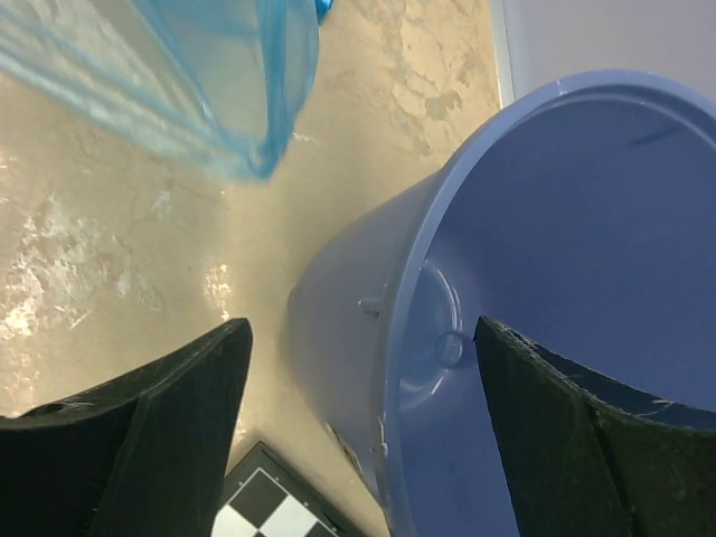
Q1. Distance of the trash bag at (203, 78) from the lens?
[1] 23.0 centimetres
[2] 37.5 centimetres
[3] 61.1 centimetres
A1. 2

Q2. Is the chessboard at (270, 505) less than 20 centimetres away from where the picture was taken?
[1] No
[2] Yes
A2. 1

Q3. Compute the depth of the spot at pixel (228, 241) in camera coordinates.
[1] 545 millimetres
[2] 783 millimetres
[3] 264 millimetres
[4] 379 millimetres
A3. 4

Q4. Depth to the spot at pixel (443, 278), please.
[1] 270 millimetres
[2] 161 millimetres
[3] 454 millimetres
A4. 3

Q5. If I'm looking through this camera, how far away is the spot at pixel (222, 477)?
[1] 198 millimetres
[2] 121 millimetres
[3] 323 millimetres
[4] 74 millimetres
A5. 2

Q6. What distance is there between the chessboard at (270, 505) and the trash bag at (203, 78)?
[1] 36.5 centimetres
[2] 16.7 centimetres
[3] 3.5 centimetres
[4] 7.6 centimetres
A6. 1

